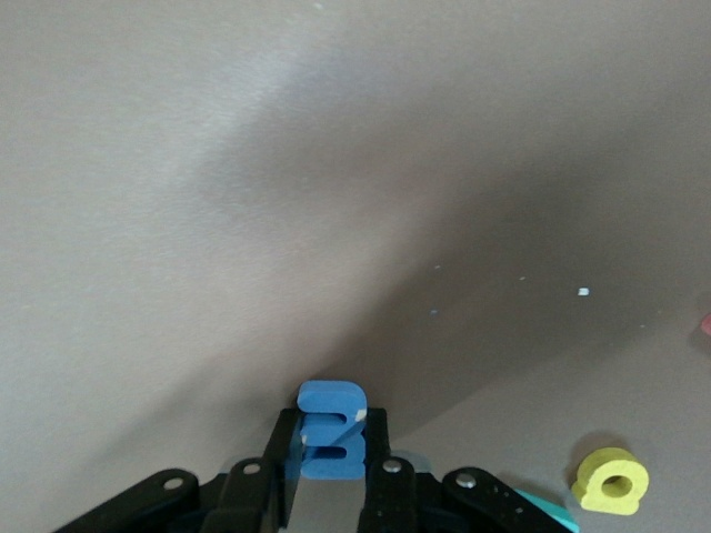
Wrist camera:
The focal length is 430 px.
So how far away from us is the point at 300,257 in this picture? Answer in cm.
14.4 cm

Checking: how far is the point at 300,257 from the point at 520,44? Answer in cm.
9.4 cm

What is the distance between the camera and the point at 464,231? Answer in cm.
14.3 cm

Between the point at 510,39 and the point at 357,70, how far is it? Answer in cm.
4.7 cm

